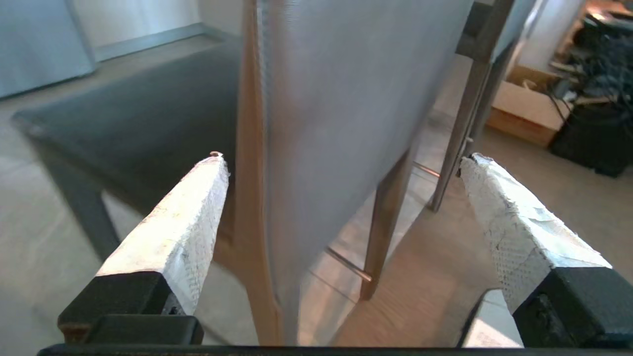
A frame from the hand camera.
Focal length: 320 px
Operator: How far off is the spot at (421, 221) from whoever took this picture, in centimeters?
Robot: 112.6
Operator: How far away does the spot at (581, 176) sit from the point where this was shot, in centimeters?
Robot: 136.0
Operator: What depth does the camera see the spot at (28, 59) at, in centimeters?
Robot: 138.1
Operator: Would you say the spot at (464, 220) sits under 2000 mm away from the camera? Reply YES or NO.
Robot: YES
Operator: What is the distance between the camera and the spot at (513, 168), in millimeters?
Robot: 1375
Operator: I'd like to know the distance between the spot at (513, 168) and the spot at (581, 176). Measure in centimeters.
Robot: 28.2
